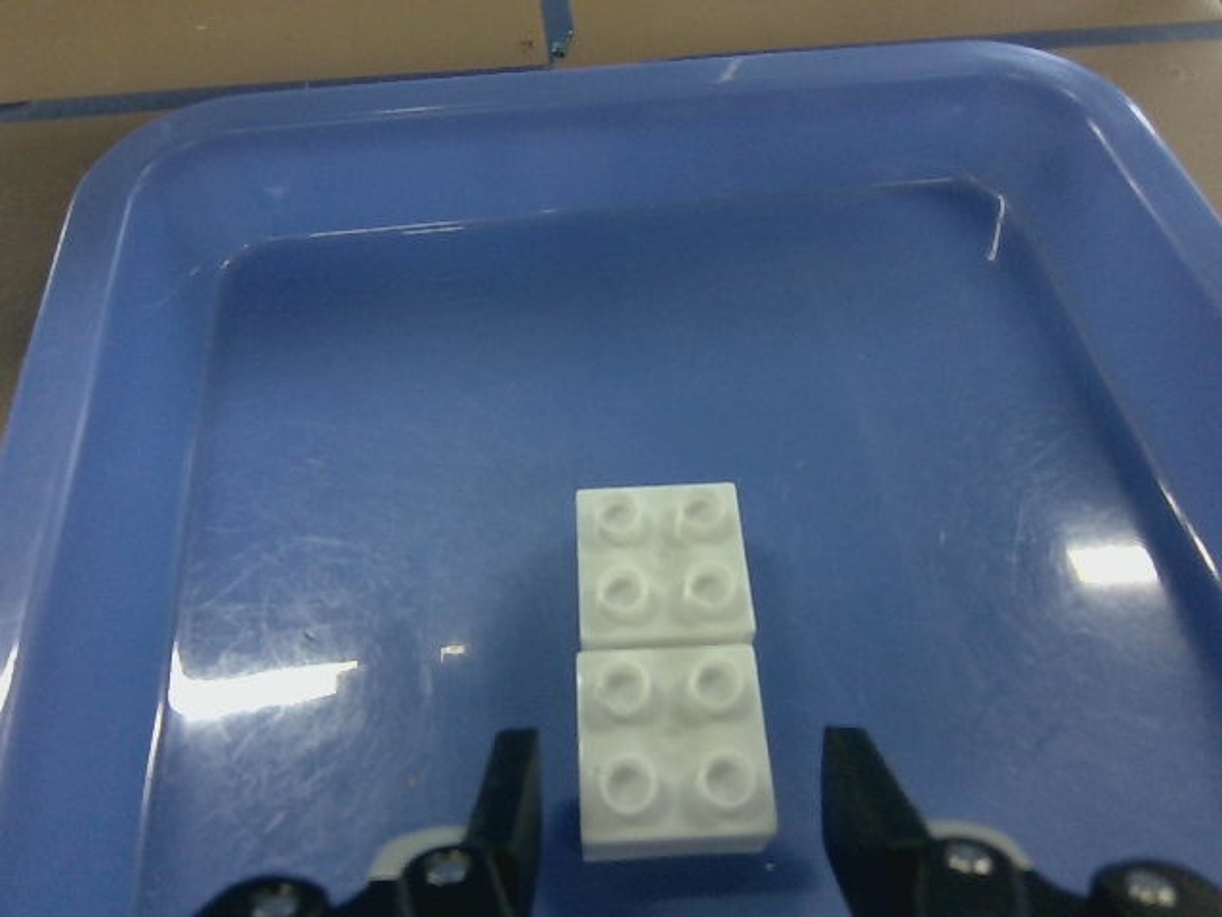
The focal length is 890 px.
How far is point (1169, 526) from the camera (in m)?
0.196
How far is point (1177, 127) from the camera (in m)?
0.277
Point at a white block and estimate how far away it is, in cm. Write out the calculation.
Position in the image: (673, 744)
Edges: (670, 649), (680, 855)
Apparent size = sqrt((680 - 670)**2 + (855 - 649)**2) = 206 px
Real size ~ 3.4 cm
Distance from the camera = focal length * real size / apparent size = 890 * 3.4 / 206 = 14.7 cm
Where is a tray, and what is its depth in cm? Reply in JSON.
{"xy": [898, 291], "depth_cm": 23.5}
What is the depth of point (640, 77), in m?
0.235
